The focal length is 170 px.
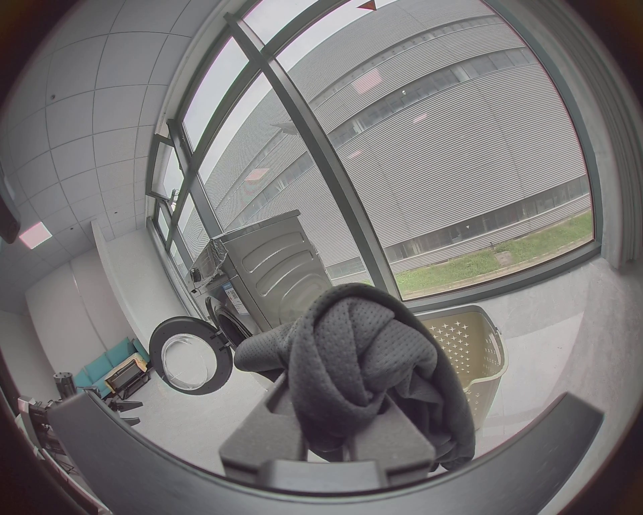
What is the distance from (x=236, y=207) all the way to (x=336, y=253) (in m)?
1.047

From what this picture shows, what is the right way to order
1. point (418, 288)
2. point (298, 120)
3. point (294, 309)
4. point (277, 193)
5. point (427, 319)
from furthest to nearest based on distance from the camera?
point (277, 193) → point (418, 288) → point (298, 120) → point (294, 309) → point (427, 319)

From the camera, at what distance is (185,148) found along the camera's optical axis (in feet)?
4.941

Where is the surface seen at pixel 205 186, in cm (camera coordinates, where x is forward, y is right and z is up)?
(161.5, -129.8, 77.6)

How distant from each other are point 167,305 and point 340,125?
4.425 meters

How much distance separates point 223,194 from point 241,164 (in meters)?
0.420

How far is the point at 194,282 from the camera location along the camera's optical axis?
0.595 meters

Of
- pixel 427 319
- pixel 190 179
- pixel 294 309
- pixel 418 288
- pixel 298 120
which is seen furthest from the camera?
pixel 190 179

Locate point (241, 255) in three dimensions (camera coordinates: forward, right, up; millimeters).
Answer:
(471, -233, 4)

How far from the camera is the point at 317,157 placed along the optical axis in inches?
31.77

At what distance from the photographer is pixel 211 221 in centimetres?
163.4

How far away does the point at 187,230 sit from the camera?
7.432ft

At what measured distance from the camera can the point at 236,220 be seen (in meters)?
1.535

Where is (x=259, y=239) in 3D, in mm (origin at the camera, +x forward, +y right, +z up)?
(534, -200, 54)

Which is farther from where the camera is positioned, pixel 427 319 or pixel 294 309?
pixel 294 309

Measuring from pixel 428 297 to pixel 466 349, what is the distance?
55.5 centimetres

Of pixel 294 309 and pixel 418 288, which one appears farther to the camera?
pixel 418 288

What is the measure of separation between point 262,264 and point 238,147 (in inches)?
48.35

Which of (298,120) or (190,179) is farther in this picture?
(190,179)

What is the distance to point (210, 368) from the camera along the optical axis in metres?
0.683

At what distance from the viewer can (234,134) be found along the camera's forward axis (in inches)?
45.45

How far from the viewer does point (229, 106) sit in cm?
102.7

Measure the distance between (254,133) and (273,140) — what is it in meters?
0.214
